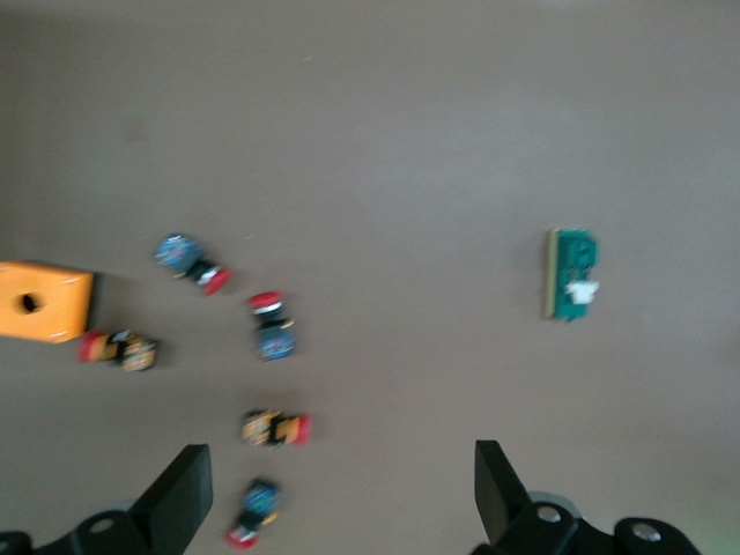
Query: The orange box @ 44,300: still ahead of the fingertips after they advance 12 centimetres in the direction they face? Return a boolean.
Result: true
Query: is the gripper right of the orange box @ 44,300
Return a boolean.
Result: true
